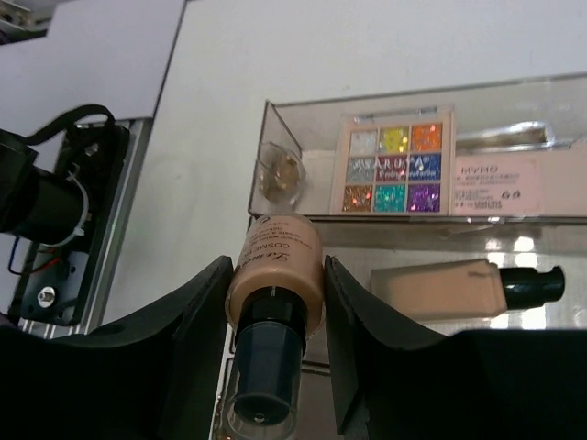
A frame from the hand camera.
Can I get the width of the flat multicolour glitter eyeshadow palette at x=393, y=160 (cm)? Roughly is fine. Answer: 7 centimetres.
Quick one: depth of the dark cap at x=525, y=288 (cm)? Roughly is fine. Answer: 19 centimetres.
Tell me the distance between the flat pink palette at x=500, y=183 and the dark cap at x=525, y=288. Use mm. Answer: 58 millimetres.
